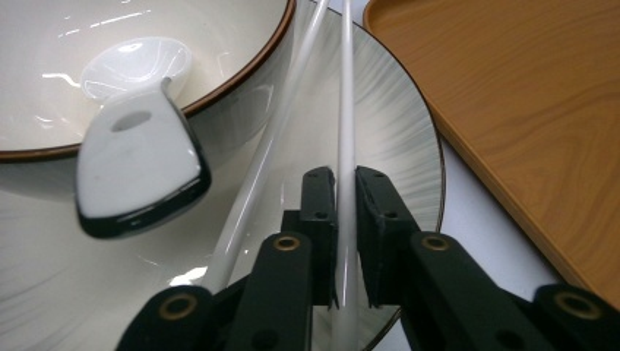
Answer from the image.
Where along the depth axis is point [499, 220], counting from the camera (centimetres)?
~13.9 cm
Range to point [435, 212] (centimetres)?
~10.6 cm
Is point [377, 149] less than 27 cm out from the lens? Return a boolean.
true
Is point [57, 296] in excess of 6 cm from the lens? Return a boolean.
true
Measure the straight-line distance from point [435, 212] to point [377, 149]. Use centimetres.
~4.2 cm
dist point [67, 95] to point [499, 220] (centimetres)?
~18.0 cm
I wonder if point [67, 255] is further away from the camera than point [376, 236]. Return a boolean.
true
